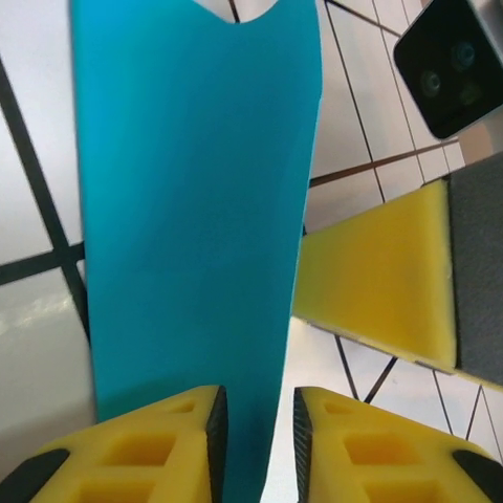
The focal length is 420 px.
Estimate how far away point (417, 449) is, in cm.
6.5
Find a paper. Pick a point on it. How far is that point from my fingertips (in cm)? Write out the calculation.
Where the fingertips would meet: pixel (261, 404), depth ≈ 9.4 cm
Paper: pixel (195, 210), depth ≈ 11.7 cm
Forward = object depth - fingertip depth = 11.7 - 9.4 = 2.3 cm
Right of the fingertips ≈ -1.8 cm
Down from the fingertips ≈ -4.7 cm
Straight-line distance = √(forward² + right² + down²) = √(2.3² + (-1.8)² + (-4.7)²) = 5.5 cm
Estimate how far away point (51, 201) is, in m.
0.091
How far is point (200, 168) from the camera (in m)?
0.121
